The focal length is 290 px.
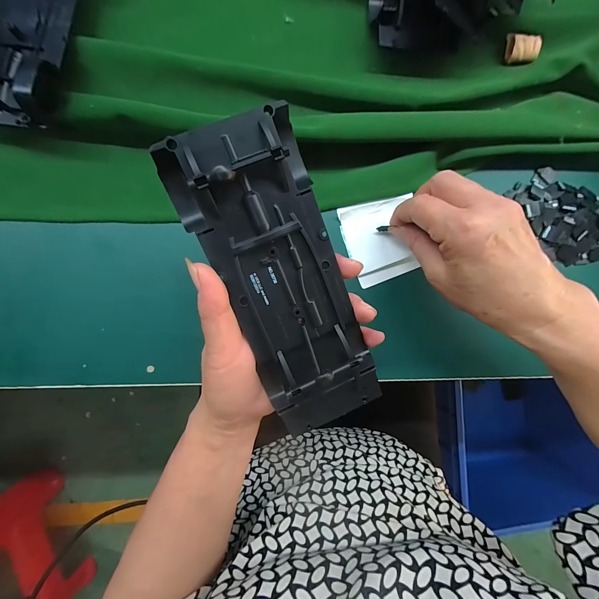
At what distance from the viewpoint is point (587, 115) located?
0.269 metres

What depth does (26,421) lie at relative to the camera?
926 millimetres

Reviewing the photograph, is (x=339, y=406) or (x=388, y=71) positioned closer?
(x=339, y=406)

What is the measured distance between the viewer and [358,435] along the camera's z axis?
375mm

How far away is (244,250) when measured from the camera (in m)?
0.159

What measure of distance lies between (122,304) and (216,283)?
0.469 feet

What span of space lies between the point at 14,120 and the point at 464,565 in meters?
0.429

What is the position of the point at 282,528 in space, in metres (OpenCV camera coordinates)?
(-0.014, 0.191, 0.240)

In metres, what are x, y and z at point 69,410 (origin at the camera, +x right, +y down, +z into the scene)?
(-0.823, 0.397, 1.028)

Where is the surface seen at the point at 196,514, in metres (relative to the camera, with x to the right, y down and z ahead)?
(-0.076, 0.158, 0.210)

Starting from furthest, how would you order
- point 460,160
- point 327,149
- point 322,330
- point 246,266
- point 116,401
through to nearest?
point 116,401 → point 460,160 → point 327,149 → point 322,330 → point 246,266

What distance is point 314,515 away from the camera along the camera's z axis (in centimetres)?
24.7

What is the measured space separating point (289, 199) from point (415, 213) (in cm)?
9.9

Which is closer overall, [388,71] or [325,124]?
[325,124]

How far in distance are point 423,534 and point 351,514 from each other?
60 mm

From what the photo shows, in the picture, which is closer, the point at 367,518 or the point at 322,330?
the point at 322,330

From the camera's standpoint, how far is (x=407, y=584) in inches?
7.15

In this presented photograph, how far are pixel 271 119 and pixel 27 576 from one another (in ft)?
3.903

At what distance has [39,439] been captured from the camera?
97.6 centimetres

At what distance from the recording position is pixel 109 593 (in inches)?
8.51

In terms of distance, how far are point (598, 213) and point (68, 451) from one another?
1.284m

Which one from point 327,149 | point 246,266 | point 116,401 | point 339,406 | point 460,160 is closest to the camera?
point 246,266

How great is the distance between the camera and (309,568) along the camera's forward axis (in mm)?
199
